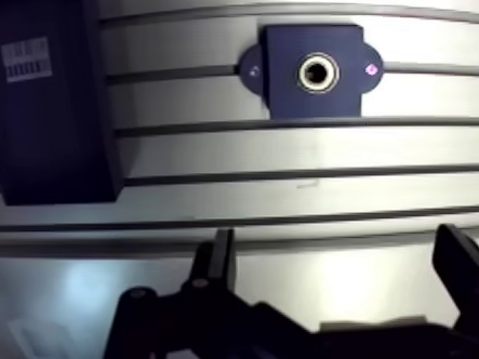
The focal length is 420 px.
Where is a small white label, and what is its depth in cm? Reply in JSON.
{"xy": [25, 61], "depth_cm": 31.2}
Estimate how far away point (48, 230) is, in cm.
40.9
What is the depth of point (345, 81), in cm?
31.6
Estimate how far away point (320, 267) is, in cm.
42.7
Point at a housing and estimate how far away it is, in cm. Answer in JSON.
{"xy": [281, 72], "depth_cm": 31.2}
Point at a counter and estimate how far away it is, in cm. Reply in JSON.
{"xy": [348, 155], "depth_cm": 37.4}
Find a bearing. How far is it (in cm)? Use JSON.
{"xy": [318, 71], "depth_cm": 31.5}
